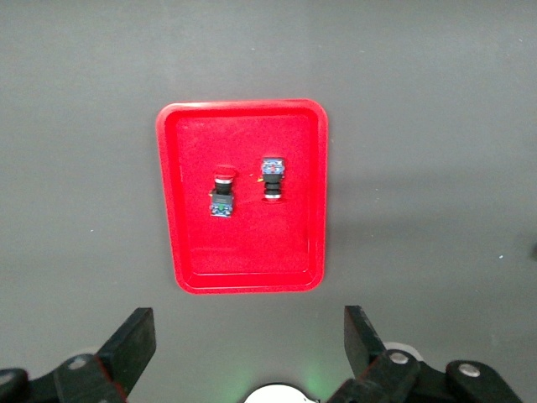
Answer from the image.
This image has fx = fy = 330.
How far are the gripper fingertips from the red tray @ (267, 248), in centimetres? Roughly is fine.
42 cm
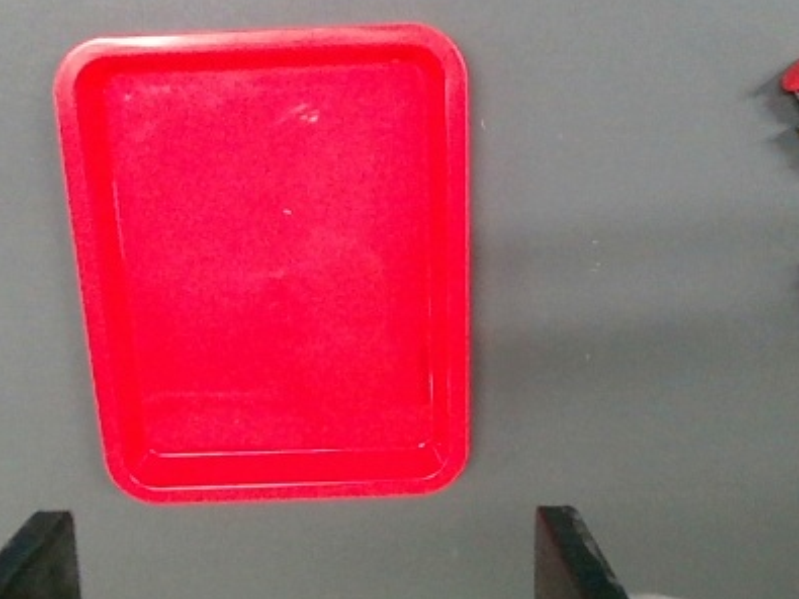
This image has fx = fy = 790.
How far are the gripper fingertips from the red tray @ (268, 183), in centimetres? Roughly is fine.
40 cm
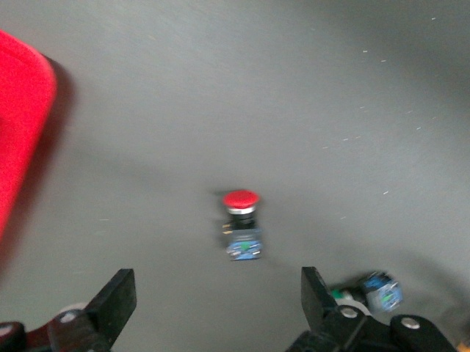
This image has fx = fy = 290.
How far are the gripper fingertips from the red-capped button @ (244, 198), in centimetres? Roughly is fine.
17 cm
